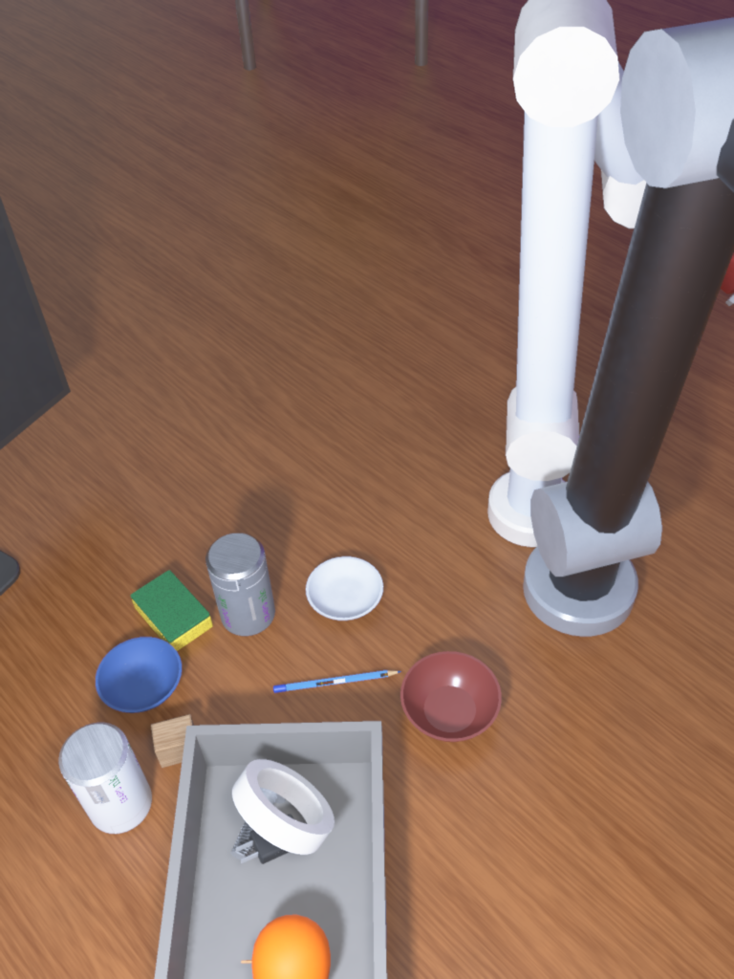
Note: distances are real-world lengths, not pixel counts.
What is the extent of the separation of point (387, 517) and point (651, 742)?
0.43m

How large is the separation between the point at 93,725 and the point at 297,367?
2.251ft

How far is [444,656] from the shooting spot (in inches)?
42.34

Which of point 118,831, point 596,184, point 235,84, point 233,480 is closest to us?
point 118,831

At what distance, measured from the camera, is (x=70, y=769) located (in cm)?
90.4

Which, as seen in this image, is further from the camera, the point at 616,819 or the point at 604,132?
the point at 616,819

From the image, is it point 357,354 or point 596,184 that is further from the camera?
point 596,184

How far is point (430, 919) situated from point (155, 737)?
13.21 inches

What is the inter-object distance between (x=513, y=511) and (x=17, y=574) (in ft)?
2.07

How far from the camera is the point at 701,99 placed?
23.60 inches

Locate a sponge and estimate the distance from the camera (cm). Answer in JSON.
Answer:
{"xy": [171, 610], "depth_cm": 113.3}

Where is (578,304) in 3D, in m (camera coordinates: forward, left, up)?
(0.971, -0.215, 0.188)

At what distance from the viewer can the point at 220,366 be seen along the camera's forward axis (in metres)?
1.46

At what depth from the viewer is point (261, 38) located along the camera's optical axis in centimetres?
221.8

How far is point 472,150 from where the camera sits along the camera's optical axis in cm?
185.7

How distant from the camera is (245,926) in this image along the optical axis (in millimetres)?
918

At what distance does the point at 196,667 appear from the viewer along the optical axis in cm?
111.3

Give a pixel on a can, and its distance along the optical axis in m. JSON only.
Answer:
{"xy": [241, 583], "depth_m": 1.056}

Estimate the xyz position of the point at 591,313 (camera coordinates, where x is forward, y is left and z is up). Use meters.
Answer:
(1.517, -0.356, 0.280)
